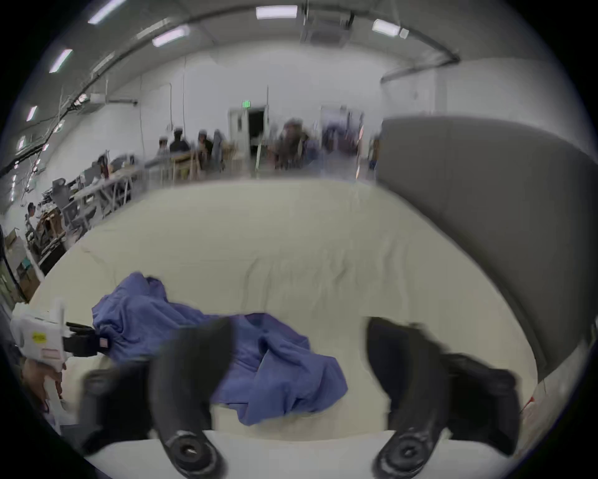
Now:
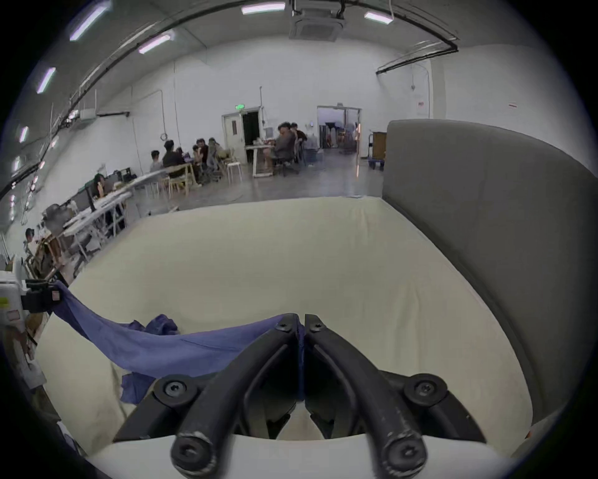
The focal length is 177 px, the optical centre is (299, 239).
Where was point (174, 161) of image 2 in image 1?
[181, 149]
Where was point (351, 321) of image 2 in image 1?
[345, 250]
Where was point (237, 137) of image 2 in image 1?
[242, 133]
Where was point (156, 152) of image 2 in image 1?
[164, 140]
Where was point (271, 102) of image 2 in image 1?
[277, 102]
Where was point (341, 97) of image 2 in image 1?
[345, 100]
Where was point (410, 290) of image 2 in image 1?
[396, 238]
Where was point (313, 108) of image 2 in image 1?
[317, 109]
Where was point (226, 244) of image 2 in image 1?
[237, 204]
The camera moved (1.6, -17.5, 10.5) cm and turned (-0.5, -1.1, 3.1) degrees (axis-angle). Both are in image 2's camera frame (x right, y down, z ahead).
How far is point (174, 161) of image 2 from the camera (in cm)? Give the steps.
Same point in image 1: (181, 149)
Lens distortion: too large to triangulate
Depth: about 284.8 cm
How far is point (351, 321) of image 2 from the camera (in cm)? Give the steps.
Same point in image 1: (345, 250)
Lens distortion: too large to triangulate
Depth: about 38.3 cm
